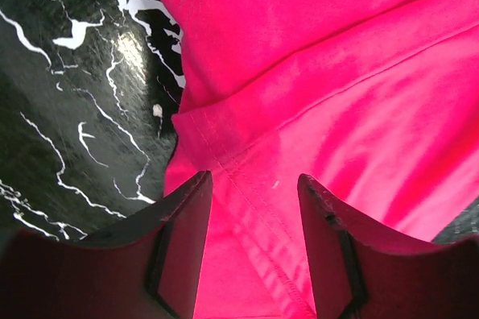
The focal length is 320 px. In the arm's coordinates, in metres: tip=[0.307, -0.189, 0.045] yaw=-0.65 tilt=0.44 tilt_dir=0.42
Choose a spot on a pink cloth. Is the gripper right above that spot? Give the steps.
Pink cloth: at (353, 66)
Where the gripper would land: (247, 161)
Offset right in the picture: about 0.053 m
Offset up in the picture: about 0.048 m
Picture right, in the arm's axes = (cos(yaw), sin(yaw)) = (cos(-0.65), sin(-0.65)) = (0.796, -0.605)
Picture up, in the arm's axes = (-sin(yaw), cos(yaw)) = (0.605, 0.796)
Move = offset right * picture right + offset up * picture up = 0.053 * (0.796, -0.605) + 0.048 * (0.605, 0.796) = (0.071, 0.006) m
New position = tip + move = (0.307, -0.189) + (0.071, 0.006) = (0.378, -0.183) m
Length of the move = sqrt(0.071^2 + 0.006^2) = 0.071 m
Lined up (within 0.02 m)? 0.071 >= 0.02, so no
